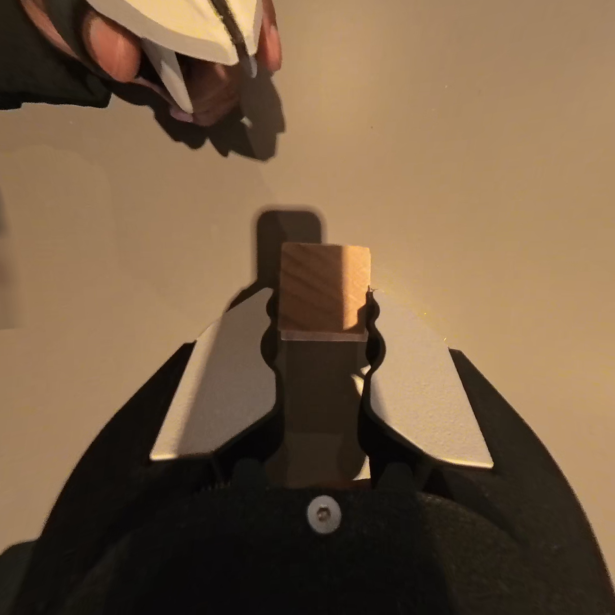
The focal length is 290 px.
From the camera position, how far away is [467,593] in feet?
0.128

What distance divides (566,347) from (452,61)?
0.228m

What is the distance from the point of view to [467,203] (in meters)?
0.211

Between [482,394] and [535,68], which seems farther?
[535,68]

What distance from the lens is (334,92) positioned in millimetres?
216

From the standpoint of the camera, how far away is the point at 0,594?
21.9cm

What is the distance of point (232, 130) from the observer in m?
0.219

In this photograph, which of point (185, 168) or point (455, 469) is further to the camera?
point (185, 168)

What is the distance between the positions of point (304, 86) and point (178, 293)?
179 mm

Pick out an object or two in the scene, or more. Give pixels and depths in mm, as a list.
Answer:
- beige counter [501,152]: 210 mm

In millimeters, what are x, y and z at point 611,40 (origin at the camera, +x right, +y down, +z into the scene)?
(227, -199, 207)

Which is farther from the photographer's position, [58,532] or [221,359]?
[221,359]

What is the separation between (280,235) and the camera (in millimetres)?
217

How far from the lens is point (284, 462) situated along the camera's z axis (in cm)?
21.3

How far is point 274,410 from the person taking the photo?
71 mm

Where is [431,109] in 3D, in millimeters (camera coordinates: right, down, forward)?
(93, -147, 213)

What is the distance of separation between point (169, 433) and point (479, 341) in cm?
21.3

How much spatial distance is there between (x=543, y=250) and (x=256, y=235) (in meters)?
0.213
